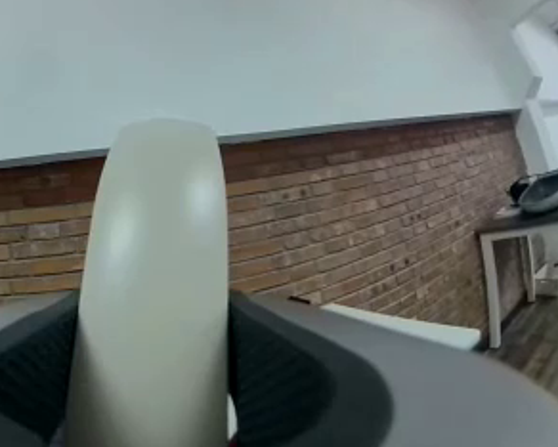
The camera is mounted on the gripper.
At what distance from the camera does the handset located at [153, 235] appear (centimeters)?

Maybe 9.6 cm.

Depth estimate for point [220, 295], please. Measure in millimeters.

I'd estimate 107 mm.

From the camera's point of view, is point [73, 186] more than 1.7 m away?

Nope.

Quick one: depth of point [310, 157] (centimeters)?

127.2 cm.

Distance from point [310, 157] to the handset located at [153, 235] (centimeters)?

Best guess: 122.2 cm.

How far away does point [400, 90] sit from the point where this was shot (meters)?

1.432 m from the camera.

